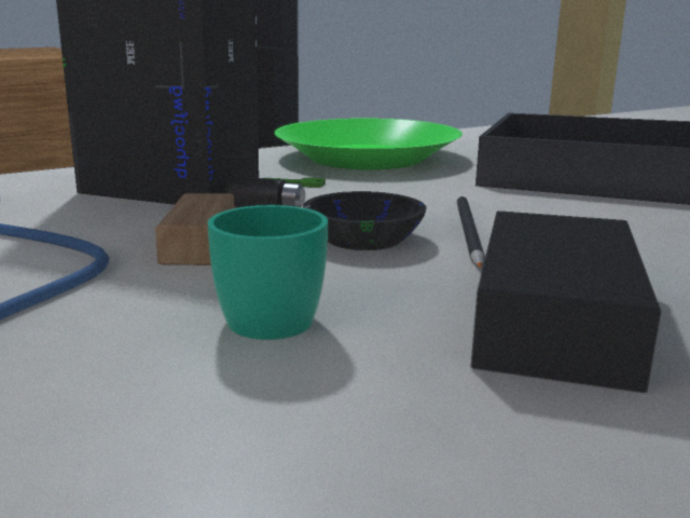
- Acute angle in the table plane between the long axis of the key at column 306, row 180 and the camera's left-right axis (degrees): 13
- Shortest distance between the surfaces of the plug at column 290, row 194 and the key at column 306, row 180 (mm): 58
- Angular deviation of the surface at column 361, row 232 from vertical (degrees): 28
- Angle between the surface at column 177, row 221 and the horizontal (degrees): 2
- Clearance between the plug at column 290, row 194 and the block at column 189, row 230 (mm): 36
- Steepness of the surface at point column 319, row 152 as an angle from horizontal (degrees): 34
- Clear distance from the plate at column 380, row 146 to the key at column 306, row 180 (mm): 29
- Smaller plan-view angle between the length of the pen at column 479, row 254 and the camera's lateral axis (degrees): 85
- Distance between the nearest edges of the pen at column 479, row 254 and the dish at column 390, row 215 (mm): 26
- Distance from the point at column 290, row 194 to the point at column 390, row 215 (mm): 69
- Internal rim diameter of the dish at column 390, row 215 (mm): 62
